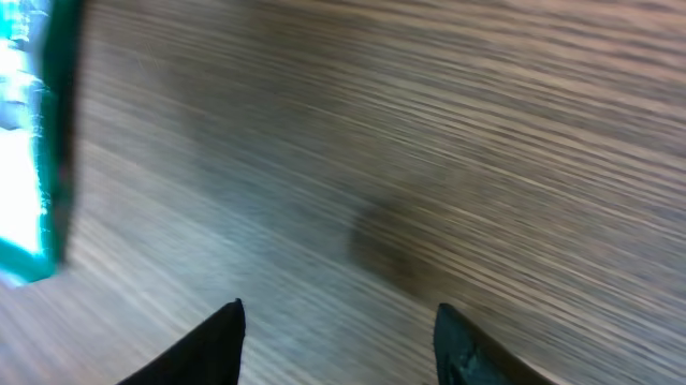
- Between pixel (149,311) and pixel (285,314), which is further from where the shot was taken?
A. pixel (285,314)
B. pixel (149,311)
- B
- Say how far pixel (250,272) is from pixel (149,311).
A. 0.099 m
B. 0.068 m
- B
- At what distance from the camera does pixel (341,16) appear?
A. 0.114 m
B. 0.056 m
C. 0.461 m
D. 0.229 m
- A
- Would you say pixel (575,313) or pixel (250,272) is farther from the camera?
A. pixel (250,272)
B. pixel (575,313)
- A
- In this picture, how far from the camera is pixel (593,95)?
A. 0.057 m
B. 0.089 m
- B
- What's the distance to pixel (541,176) from the camera position?
A. 0.038 m
B. 0.095 m
C. 0.024 m
D. 0.060 m
- B
